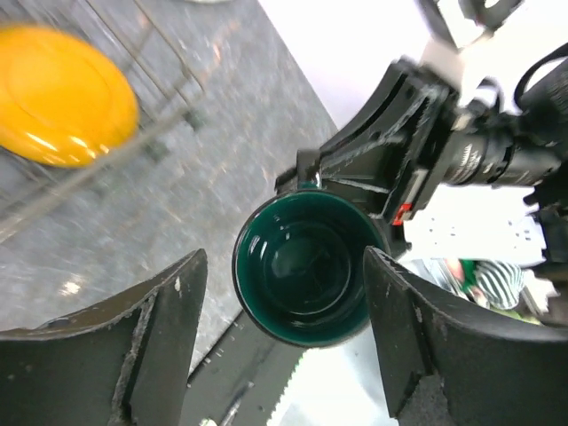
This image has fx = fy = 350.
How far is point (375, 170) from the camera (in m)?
0.250
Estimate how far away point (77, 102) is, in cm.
33.7
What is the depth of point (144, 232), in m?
0.381
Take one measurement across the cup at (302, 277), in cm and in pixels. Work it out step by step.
Real size ~ 8.8 cm
Opposite edges: (289, 344), (320, 189)
Size in the image = sqrt((320 - 289)**2 + (344 - 189)**2) = 158 px
